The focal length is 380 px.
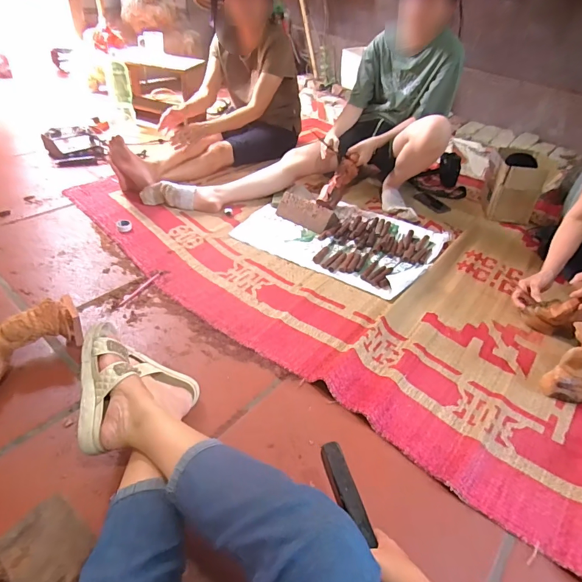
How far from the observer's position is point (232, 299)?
1.06 m

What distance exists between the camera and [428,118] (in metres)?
1.26

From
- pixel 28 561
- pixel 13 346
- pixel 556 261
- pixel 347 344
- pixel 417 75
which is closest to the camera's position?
pixel 28 561

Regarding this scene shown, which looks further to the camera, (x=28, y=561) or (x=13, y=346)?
(x=13, y=346)

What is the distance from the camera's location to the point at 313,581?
381mm

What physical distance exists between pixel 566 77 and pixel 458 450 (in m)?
1.96

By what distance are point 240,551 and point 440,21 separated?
5.216 feet

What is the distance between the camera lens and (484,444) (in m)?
0.79

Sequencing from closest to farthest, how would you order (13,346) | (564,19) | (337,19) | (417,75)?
(13,346)
(417,75)
(564,19)
(337,19)

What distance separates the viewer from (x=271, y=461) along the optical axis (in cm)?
73.0

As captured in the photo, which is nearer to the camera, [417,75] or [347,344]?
[347,344]

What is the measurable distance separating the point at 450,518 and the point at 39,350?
90.9 cm

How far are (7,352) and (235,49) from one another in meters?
1.41

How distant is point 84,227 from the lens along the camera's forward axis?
4.075 ft

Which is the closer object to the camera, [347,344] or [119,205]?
[347,344]

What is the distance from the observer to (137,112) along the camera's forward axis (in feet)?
6.71

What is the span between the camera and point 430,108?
4.777ft

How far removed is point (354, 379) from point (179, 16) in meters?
2.47

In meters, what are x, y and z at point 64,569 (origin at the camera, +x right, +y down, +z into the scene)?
(-0.299, 0.367, 0.503)

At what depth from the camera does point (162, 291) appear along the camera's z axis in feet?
3.47

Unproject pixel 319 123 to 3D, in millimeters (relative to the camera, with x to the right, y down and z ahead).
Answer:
(175, -1015, 2310)

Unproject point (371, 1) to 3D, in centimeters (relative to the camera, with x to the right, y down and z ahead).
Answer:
(45.0, -161.4, 213.0)

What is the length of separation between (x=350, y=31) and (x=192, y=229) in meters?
1.89
